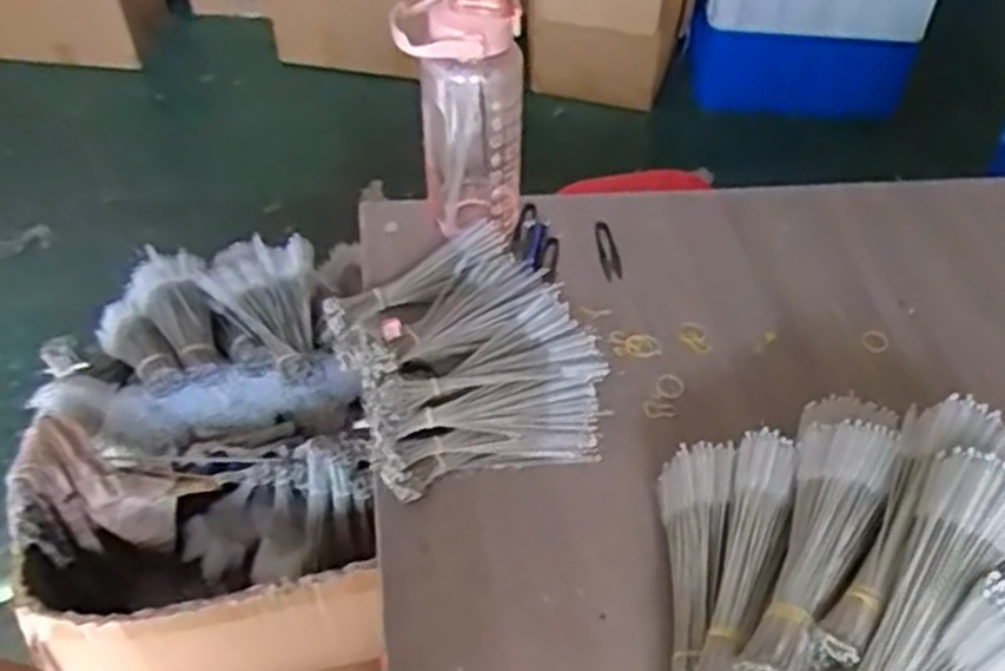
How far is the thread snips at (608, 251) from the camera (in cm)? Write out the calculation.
Edges: (599, 220), (615, 280)
Real size ≈ 7.6 cm
Size in pixels = √((615 − 599)² + (280 − 220)²) = 62 px
Focal length ≈ 930 px
Depth = focal length × real size ÷ size in pixels = 930 × 7.6 ÷ 62 = 114.0 cm
